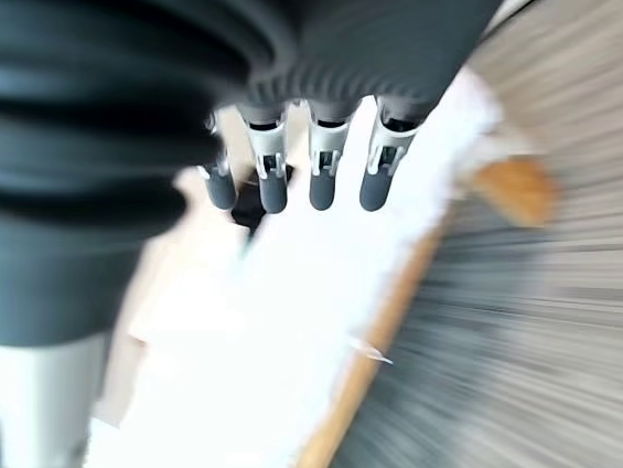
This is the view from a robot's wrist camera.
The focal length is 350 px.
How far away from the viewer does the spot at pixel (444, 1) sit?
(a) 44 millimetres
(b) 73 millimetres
b
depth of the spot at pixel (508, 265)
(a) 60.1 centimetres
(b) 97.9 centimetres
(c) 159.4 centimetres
b
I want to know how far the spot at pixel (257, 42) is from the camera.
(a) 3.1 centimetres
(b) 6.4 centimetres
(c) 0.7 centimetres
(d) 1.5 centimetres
b
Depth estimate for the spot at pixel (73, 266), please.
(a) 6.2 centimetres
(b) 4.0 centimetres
a
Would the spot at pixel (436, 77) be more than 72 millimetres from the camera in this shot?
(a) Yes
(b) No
a
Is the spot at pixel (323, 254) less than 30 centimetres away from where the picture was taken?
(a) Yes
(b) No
b
